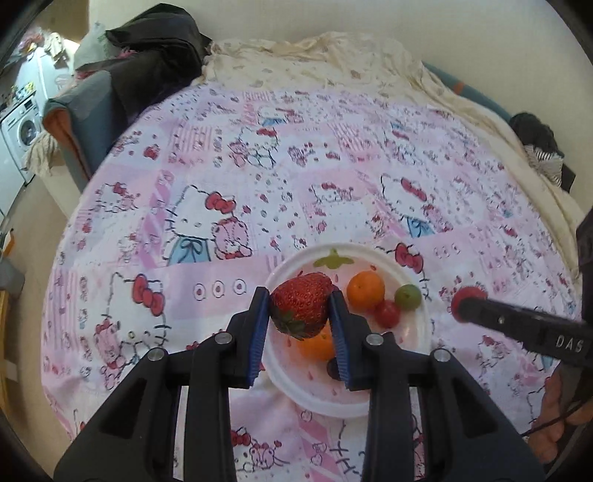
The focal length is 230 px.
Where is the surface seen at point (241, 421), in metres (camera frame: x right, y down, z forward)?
(-0.051, 0.165, 0.151)

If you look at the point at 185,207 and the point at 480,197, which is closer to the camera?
the point at 185,207

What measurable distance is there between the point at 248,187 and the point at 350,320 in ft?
0.890

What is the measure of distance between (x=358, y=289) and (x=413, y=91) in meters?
1.096

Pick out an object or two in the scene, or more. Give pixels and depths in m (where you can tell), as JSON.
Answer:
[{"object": "large red strawberry", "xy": [301, 302], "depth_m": 0.113}, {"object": "white plate", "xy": [415, 330], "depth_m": 0.227}, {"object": "pink Hello Kitty cloth", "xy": [259, 178], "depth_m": 0.339}, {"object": "cream sheet", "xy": [315, 56], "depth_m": 0.939}, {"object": "washing machine", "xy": [22, 134]}]

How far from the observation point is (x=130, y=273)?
19.9 cm

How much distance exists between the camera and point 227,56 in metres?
0.839

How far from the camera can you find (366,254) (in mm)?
274

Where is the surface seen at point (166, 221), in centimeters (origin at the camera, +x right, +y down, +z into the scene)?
(-16.8, -2.2, 25.8)

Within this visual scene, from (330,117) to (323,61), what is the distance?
2.561 ft

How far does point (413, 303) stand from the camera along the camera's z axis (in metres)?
0.228

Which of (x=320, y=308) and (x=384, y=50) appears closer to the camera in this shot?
(x=320, y=308)

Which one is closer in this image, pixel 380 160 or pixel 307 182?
pixel 307 182

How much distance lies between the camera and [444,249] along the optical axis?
0.296 meters

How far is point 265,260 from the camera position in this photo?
0.250m

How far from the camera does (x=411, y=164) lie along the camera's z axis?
1.378 feet

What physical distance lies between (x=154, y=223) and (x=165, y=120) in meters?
0.230

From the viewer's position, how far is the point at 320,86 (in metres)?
0.697
